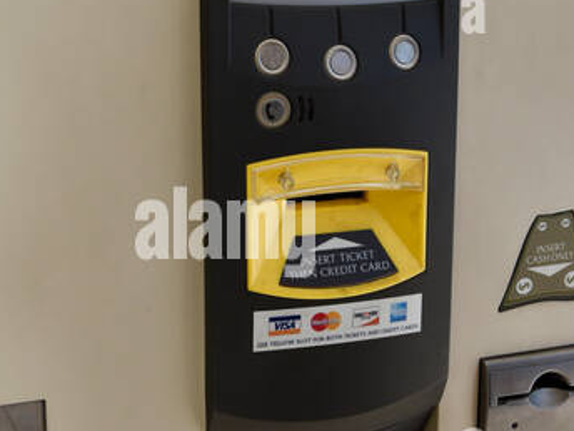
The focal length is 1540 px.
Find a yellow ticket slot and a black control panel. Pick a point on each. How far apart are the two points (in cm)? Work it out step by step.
Yellow ticket slot: at (334, 223), depth: about 75.7 cm
Black control panel: at (324, 116), depth: about 73.9 cm
Offset in the image plane: about 5.0 cm
Depth offset = 75.7 - 73.9 = 1.8 cm
Distance = sqrt(offset in the image plane^2 + depth offset^2) = sqrt(5.0^2 + 1.8^2) = 5.3 cm
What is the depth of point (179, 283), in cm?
73.6
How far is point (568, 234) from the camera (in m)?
0.84
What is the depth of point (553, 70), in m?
0.81
